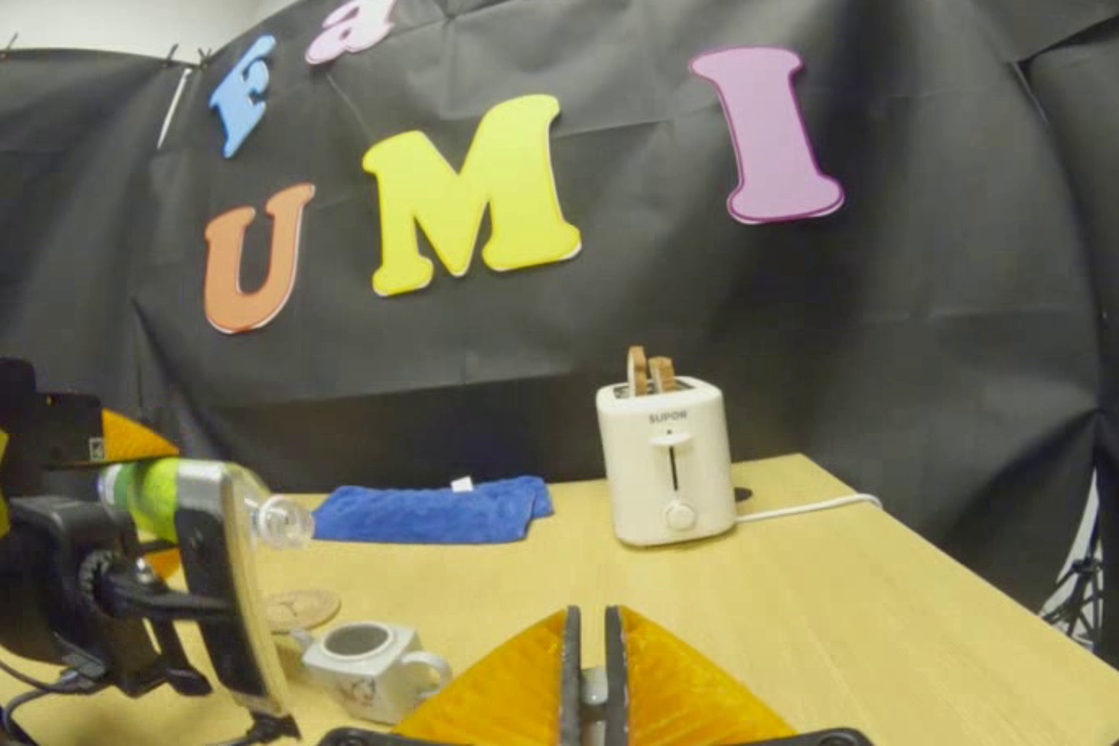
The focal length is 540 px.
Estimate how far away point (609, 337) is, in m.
0.736
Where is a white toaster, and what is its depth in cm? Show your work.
Position in the image: (665, 427)
Endpoints: (604, 468), (728, 451)
Size in pixels = √((728 − 604)² + (468 − 451)²) = 125 px
Real size ≈ 12.1 cm
Distance from the camera = focal length × real size / size in pixels = 540 × 12.1 / 125 = 52.3 cm
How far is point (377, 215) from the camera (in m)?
0.805
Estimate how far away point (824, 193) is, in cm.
59.8
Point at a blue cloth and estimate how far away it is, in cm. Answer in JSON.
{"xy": [368, 517], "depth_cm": 66.5}
